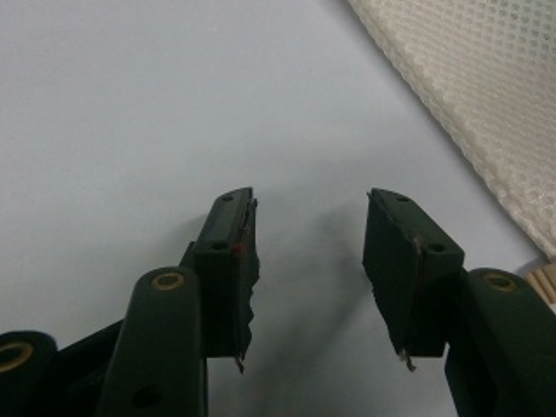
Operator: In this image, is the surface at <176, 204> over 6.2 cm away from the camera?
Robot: Yep
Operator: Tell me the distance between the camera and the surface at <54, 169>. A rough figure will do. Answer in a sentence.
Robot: Its depth is about 13 cm.
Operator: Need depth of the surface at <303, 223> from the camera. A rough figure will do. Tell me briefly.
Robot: About 12 cm from the camera.
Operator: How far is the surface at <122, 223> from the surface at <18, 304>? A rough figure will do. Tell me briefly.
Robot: Somewhere around 4 cm.
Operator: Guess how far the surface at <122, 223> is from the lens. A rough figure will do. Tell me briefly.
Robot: Depth: 12 cm.
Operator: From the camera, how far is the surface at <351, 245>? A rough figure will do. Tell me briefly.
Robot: 12 cm or so.
